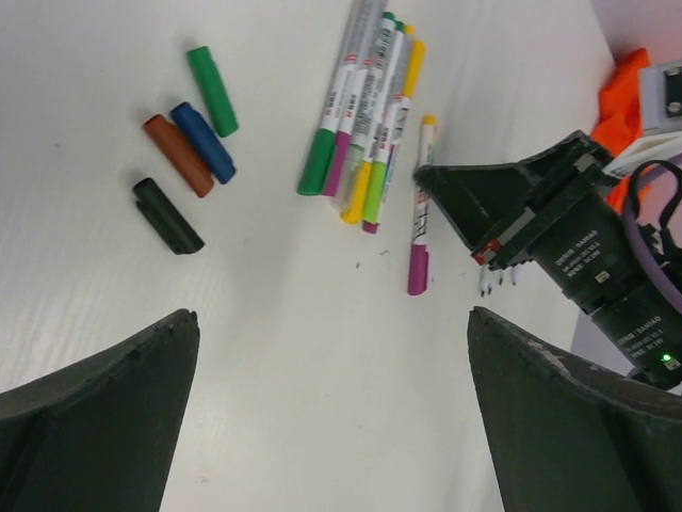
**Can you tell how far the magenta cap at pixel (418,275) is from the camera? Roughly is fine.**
15 inches

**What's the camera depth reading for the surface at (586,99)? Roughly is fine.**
24 inches

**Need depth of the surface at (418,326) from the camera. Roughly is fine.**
16 inches

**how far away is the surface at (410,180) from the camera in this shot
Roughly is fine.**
14 inches

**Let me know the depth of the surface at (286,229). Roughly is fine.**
11 inches

